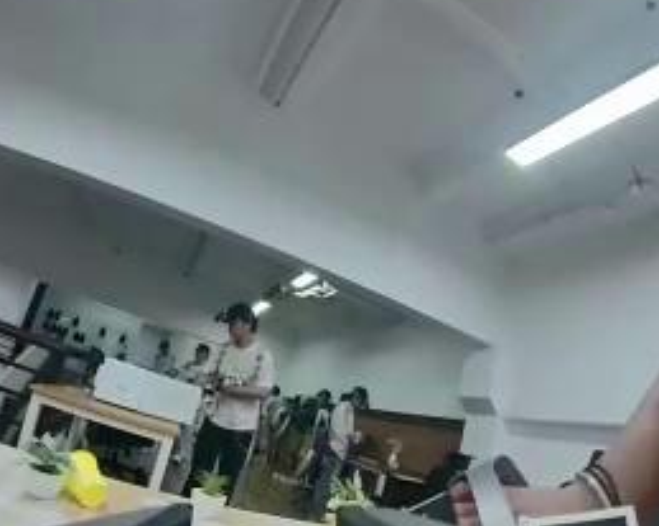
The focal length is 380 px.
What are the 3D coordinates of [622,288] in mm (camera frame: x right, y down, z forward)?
(2421, 132, 2883)

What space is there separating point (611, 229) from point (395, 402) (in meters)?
3.089

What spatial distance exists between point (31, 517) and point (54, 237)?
17.908ft

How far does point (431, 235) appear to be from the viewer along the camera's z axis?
3.679 meters

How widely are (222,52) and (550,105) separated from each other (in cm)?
255.2

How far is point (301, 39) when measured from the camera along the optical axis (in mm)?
2737

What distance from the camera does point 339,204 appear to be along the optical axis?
3292 millimetres

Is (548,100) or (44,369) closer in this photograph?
(44,369)

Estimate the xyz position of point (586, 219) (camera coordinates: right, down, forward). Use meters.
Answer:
(2.342, -0.448, 3.317)

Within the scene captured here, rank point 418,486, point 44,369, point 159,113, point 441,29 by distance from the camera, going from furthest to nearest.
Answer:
point 418,486, point 159,113, point 441,29, point 44,369

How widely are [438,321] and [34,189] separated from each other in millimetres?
5407

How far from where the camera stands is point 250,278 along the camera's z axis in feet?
17.834

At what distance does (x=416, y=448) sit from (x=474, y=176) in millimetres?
2931

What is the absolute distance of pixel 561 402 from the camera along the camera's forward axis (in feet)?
9.578

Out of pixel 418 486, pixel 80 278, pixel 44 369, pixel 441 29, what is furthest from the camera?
pixel 80 278

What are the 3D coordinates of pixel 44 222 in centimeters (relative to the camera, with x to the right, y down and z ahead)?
(-394.0, -70.6, 455.5)

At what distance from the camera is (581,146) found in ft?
9.179

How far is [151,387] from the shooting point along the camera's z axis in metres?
1.967

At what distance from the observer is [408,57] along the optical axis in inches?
106.63

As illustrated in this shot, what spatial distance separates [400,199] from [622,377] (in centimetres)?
236.7

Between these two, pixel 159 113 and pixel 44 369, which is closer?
pixel 44 369

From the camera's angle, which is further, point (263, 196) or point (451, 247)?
point (451, 247)

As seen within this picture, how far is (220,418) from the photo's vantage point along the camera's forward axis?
98.18 inches
